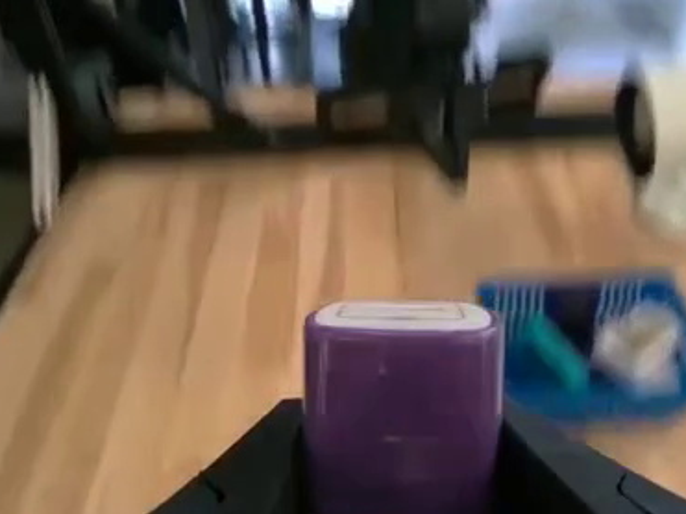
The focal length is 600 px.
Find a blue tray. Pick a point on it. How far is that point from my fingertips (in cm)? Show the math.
Where the fingertips would meet: pixel (404, 429), depth ≈ 10.9 cm
Blue tray: pixel (601, 298), depth ≈ 45.1 cm
Ahead = object depth - fingertip depth = 45.1 - 10.9 = 34.2 cm
Right of the fingertips ≈ 18.1 cm
Down from the fingertips ≈ -4.0 cm
Straight-line distance = √(ahead² + right² + down²) = √(34.2² + 18.1² + (-4.0)²) = 38.9 cm
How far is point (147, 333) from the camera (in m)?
0.52
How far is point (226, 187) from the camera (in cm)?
67.2
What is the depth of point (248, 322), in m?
0.53
